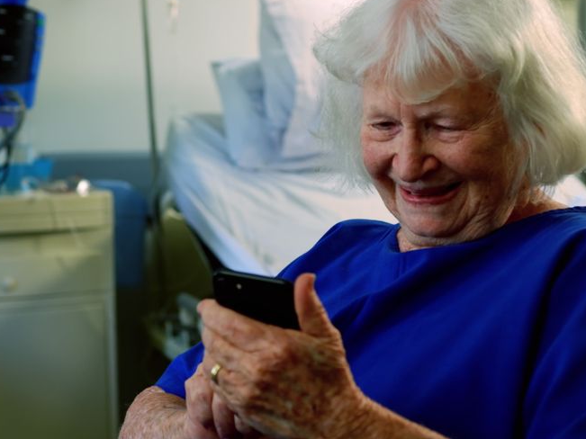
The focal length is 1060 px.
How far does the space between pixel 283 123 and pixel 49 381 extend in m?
0.98

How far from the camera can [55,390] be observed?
9.06ft

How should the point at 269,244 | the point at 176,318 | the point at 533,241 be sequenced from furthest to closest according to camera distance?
the point at 176,318 → the point at 269,244 → the point at 533,241

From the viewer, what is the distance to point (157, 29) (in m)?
3.54

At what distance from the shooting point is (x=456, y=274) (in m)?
1.07

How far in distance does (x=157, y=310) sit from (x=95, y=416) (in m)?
0.70

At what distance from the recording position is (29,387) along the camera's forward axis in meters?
2.73

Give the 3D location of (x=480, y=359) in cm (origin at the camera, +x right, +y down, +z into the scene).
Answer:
(17, 13, 97)

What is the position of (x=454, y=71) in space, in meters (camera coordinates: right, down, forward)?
(0.16, -0.15, 1.03)

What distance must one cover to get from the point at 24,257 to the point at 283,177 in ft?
2.46

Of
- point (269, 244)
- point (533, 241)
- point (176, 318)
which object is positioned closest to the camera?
point (533, 241)

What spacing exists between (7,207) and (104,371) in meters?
0.51

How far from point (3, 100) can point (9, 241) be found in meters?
0.45

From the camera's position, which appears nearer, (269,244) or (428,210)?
(428,210)

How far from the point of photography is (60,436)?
2768 millimetres

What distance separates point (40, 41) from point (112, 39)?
0.99m

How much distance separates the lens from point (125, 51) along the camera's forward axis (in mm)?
3497

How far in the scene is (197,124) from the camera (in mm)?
3323

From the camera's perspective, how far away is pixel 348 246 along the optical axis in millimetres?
1309

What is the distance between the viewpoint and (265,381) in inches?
31.9

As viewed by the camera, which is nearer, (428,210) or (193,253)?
(428,210)

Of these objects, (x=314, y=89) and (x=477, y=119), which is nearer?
(x=477, y=119)

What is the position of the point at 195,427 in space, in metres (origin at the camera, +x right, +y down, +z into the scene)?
(-0.09, 0.20, 1.02)
